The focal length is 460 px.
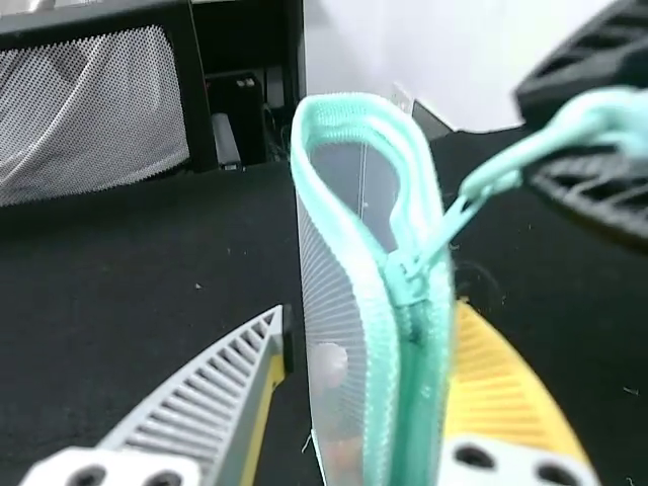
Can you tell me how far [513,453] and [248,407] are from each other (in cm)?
5.0

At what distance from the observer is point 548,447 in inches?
2.97

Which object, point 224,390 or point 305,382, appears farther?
point 305,382

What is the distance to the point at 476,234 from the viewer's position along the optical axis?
16.92 inches

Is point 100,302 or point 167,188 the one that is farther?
point 167,188

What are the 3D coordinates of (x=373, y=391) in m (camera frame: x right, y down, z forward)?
(0.013, 0.034, 0.101)

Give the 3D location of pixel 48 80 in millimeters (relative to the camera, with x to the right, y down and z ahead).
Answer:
(-305, -180, 531)

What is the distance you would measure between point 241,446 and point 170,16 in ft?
1.857

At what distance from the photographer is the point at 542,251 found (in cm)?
41.1

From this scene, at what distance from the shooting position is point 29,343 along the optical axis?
34.6cm

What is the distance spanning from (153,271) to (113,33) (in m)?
0.305

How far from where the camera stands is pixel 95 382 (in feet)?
1.051

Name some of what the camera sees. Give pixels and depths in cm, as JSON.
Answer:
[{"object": "slider", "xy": [406, 272], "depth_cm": 10.2}]

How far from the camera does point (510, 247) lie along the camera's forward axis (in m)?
0.416

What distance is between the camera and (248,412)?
9.5 centimetres

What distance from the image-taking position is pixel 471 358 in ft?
0.323

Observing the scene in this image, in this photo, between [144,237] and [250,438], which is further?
[144,237]

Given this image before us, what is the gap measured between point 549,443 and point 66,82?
0.606m
